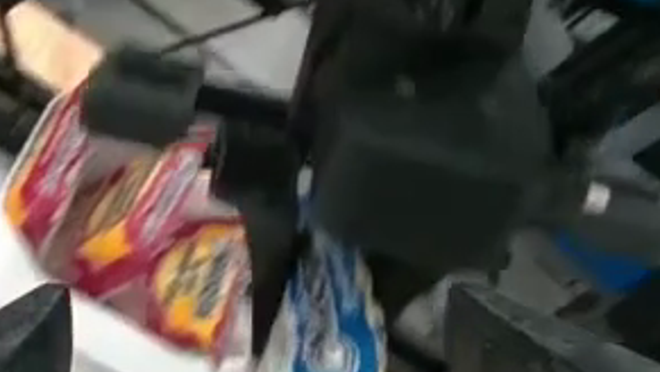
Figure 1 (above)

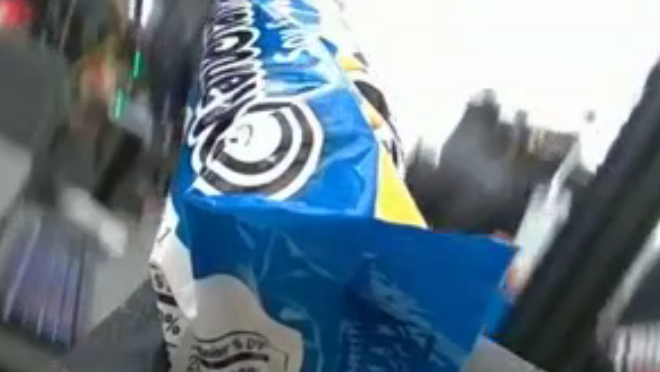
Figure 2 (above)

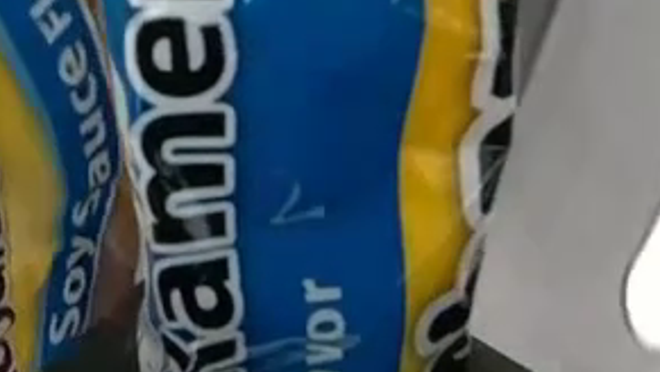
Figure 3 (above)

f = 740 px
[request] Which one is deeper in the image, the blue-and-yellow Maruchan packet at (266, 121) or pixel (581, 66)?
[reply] The more distant is pixel (581, 66).
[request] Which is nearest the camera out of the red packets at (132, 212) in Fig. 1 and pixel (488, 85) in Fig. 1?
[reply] Pixel (488, 85) in Fig. 1 sits closer.
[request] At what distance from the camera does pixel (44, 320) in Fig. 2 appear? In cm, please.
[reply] Depth: 77.9 centimeters.
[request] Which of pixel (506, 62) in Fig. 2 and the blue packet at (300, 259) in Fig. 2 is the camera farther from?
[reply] Pixel (506, 62) in Fig. 2, by depth.
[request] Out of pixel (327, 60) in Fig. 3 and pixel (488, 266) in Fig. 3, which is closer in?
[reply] Closer: pixel (327, 60) in Fig. 3
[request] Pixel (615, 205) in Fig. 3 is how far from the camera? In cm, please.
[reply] The depth is 21.6 centimeters.
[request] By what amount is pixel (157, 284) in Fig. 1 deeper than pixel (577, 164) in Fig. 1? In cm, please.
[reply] Around 21.4 centimeters, I think.
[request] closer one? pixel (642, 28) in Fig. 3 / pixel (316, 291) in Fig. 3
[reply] Pixel (316, 291) in Fig. 3 is the nearer one.
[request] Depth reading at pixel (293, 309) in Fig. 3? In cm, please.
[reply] Maybe 6.5 centimeters.
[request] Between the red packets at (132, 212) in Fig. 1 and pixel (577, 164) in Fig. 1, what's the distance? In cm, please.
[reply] About 27.2 centimeters apart.
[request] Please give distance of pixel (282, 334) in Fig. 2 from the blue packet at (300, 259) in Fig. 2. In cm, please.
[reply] Close to 0.9 centimeters.
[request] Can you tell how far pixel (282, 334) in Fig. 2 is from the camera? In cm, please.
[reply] Close to 7.5 centimeters.
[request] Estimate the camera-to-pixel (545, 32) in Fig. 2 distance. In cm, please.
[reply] 381.0 centimeters, roughly.
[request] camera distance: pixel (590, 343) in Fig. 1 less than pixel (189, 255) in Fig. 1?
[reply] yes
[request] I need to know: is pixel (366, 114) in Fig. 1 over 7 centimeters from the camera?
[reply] yes
